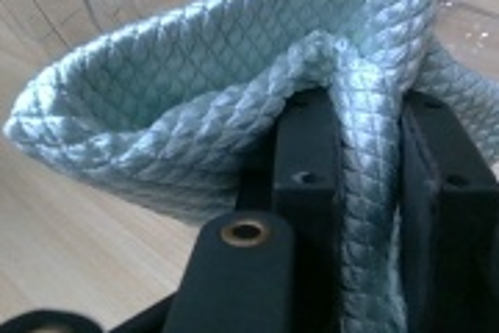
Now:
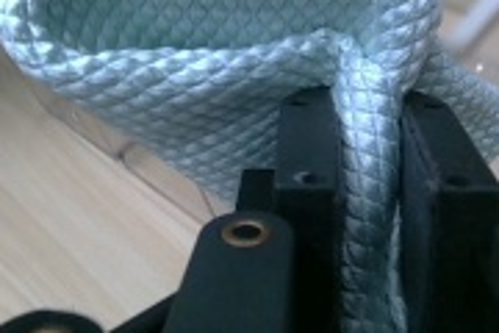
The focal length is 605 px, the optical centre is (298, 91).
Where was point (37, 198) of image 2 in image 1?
out of view
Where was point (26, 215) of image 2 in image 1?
out of view
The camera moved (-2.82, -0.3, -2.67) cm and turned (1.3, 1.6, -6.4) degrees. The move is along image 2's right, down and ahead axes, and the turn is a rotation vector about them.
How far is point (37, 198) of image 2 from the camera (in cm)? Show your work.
In image 1: out of view, so can't triangulate
Depth ≈ 28.4 cm
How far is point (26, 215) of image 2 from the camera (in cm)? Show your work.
In image 1: out of view, so can't triangulate
Depth ≈ 27.7 cm
